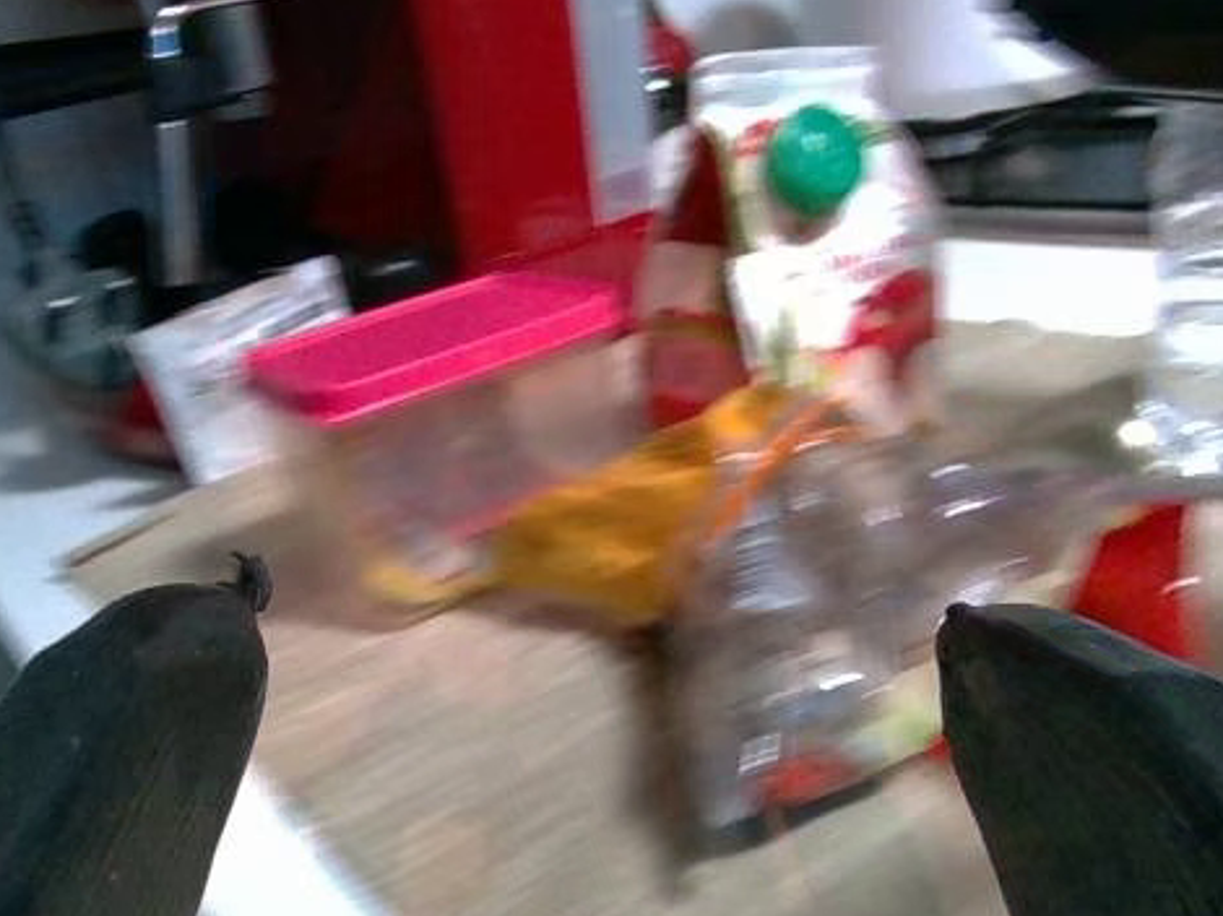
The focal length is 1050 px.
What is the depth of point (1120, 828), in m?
0.071
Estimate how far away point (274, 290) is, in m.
0.348
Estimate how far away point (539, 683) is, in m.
0.230
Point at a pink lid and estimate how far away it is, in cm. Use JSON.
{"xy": [428, 383], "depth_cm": 24.1}
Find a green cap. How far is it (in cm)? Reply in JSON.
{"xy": [815, 157], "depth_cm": 27.5}
